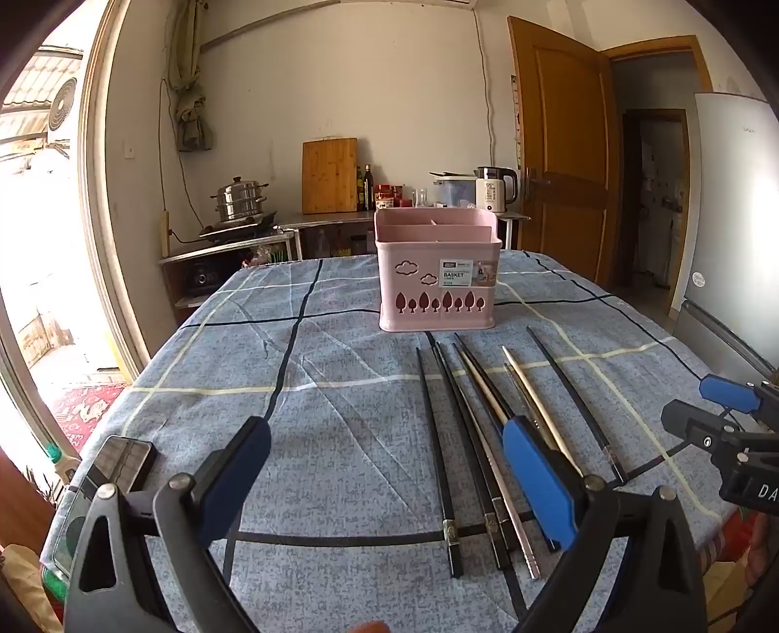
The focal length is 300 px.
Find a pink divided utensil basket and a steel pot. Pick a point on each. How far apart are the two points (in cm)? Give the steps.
Pink divided utensil basket: at (436, 255), depth ≈ 32.5 cm
Steel pot: at (242, 198), depth ≈ 123.3 cm
Gap in the image plane ≈ 94.8 cm
Depth gap = 123.3 − 32.5 = 90.8 cm
Straight-line distance = √(gap in the image plane² + depth gap²) = √(94.8² + 90.8²) = 131.3 cm
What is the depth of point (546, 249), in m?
1.48
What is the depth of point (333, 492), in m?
0.17
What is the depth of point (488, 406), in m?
0.24
